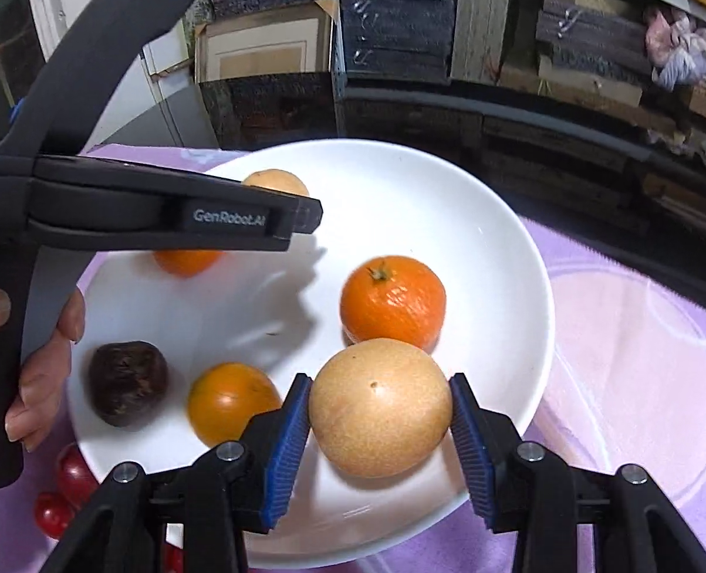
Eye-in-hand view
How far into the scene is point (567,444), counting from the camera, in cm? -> 12.5 centimetres
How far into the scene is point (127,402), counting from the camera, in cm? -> 13.7 centimetres
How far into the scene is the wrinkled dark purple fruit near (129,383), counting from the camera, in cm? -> 14.2 centimetres
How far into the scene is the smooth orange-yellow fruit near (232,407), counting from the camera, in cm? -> 12.4 centimetres
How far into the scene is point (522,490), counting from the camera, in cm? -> 6.3 centimetres
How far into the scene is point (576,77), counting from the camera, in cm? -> 81.6 centimetres
